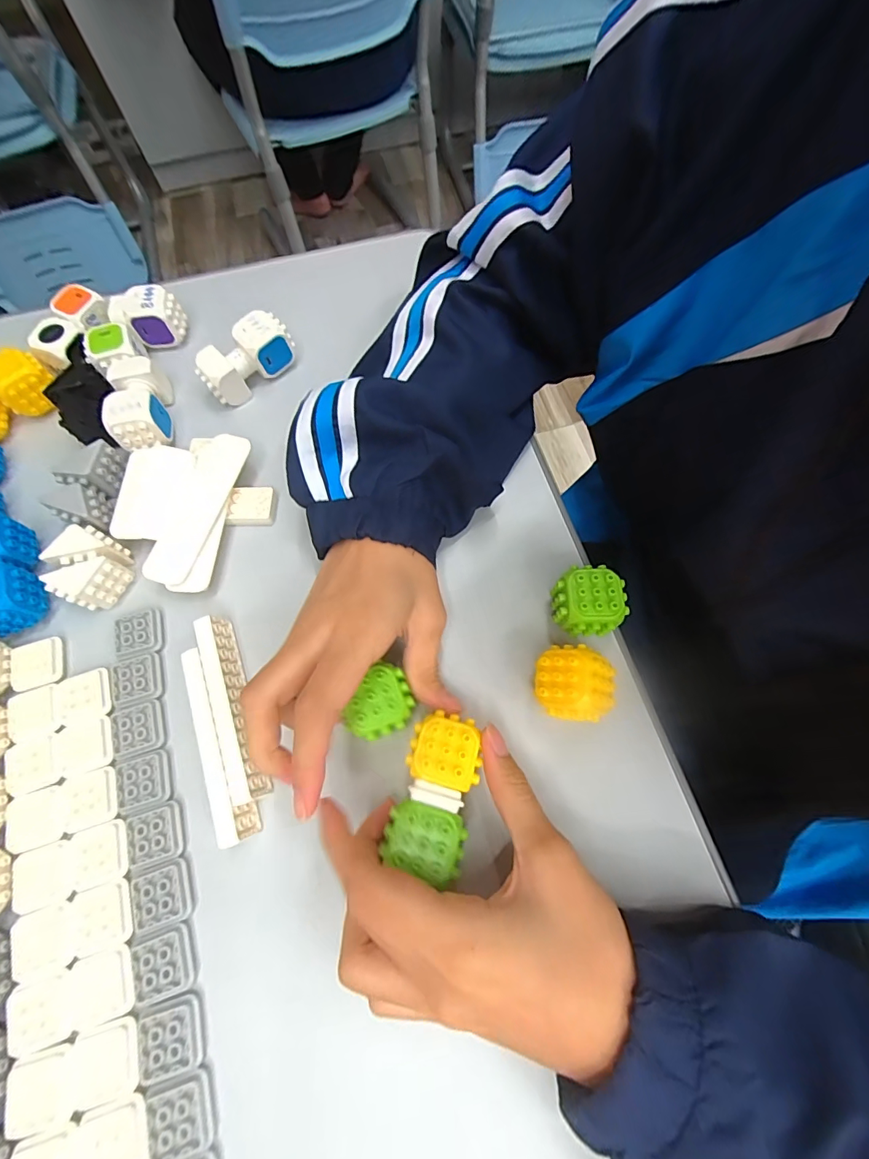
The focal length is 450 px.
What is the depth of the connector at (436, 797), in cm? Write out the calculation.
Edge pixels: (409, 787), (463, 805)
Actual span ≈ 2.7 cm
Span in pixels = √((463 - 409)² + (805 - 787)²) = 57 px
Distance from the camera = focal length · actual span / span in pixels = 450 · 2.7 / 57 = 21.3 cm
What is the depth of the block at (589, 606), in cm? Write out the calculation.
Edge pixels: (550, 602), (628, 602)
Actual span ≈ 4.5 cm
Span in pixels = 628 - 550 = 78 px
Distance from the camera = focal length · actual span / span in pixels = 450 · 4.5 / 78 = 26.0 cm
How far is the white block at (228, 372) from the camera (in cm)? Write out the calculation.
Edge pixels: (235, 349), (235, 407)
Actual span ≈ 4.2 cm
Span in pixels = 407 - 349 = 58 px
Distance from the camera = focal length · actual span / span in pixels = 450 · 4.2 / 58 = 32.6 cm
